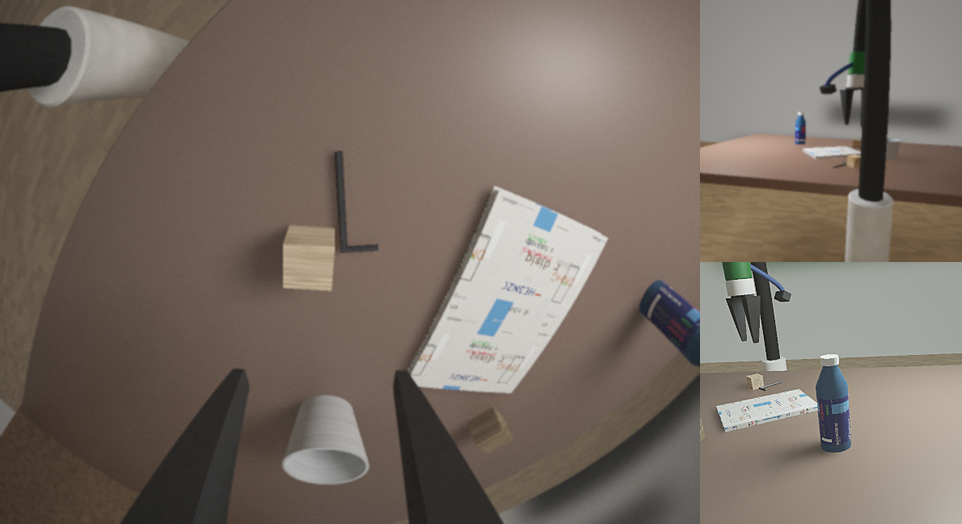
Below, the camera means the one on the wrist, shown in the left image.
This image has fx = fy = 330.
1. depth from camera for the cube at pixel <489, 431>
35.6 centimeters
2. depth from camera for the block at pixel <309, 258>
22.7 centimeters
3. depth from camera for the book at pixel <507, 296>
28.2 centimeters
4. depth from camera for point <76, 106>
91.3 centimeters
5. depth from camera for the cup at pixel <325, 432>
29.2 centimeters
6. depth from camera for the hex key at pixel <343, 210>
24.4 centimeters
